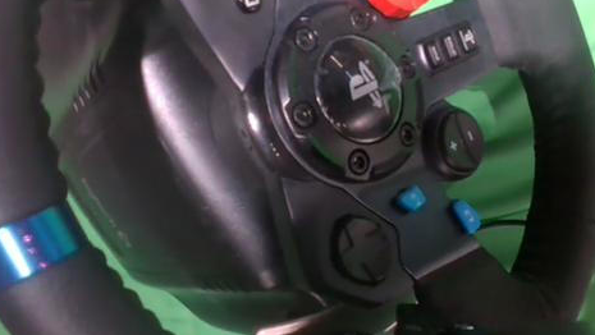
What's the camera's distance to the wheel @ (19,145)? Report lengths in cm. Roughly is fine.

About 14 centimetres.

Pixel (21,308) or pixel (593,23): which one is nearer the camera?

Pixel (21,308) is closer.

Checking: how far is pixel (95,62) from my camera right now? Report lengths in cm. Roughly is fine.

Pixel (95,62) sits about 25 centimetres away.

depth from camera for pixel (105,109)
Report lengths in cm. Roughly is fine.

26 centimetres, roughly.

